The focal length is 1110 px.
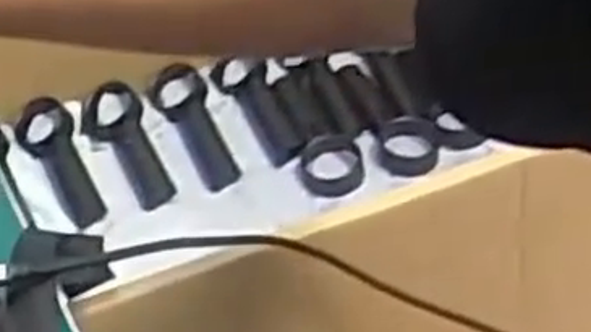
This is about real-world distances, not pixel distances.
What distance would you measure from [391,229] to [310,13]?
0.694 ft

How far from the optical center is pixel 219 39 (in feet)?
1.628

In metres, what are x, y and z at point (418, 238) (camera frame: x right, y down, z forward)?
(0.071, 0.042, 0.666)

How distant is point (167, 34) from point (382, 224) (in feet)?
0.728

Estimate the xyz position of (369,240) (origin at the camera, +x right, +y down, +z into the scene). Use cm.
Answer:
(4.2, 4.3, 65.9)

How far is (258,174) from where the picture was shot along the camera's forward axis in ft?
3.668

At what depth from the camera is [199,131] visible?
1115 mm

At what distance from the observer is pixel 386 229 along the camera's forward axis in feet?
2.178

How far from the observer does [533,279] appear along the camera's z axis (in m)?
0.673

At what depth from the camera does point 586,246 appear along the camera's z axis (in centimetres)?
67.0

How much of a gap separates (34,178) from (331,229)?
1.642ft

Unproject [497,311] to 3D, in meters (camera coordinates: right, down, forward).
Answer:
(0.116, 0.085, 0.674)

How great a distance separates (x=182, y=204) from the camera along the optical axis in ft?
3.570

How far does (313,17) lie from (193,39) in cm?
5.4

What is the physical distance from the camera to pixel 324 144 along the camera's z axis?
44.92 inches

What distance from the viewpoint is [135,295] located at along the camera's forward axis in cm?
60.7
